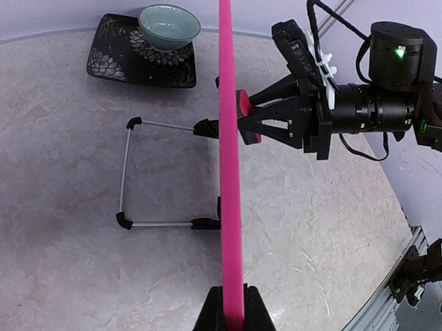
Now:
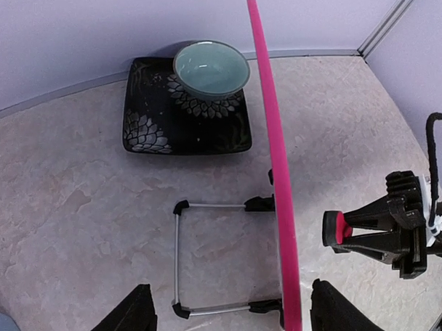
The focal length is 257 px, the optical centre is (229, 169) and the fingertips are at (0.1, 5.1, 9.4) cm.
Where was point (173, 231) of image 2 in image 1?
[120, 144]
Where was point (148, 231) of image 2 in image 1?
[97, 142]
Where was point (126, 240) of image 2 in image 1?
[74, 148]
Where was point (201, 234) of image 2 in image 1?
[144, 150]
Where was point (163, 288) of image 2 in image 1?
[103, 194]
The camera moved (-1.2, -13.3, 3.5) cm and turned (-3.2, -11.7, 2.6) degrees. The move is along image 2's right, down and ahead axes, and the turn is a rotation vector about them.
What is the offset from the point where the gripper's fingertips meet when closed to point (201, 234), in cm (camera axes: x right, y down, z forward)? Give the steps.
Match in image 1: (144, 150)
Lens distortion: small
With the camera's turn undone = (144, 150) rotated by (3.2, 11.7, -2.6) degrees = (198, 139)
Shift in y = 139 - 234 = -95 px
Pixels from centre = 139 - 169 = -30 px
Depth = (focal length * move down - pixels from centre * move ahead) / shift = (257 * (-13.3) - (-30) * 3.5) / (-95) = (-3418.1 - (-105)) / (-95) = -3313.1 / (-95) = 34.9 cm
Right of the camera: about -3.9 cm
Down from the camera: about 9.0 cm
Offset = (right, down, depth) - fingertips = (-3.9, 9.0, 34.9) - (0.1, 5.1, 9.4) = (-4.0, 3.9, 25.5) cm
Between the fingers? no
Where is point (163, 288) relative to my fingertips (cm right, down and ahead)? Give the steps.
Match in image 1: (103, 194)
Lens distortion: too large to triangulate
Depth: about 29.9 cm
Right of the camera: about -8.5 cm
Down from the camera: about 15.3 cm
Offset = (right, down, depth) - fingertips = (-8.5, 15.3, 29.9) - (0.1, 5.1, 9.4) = (-8.6, 10.2, 20.5) cm
Between the fingers? no
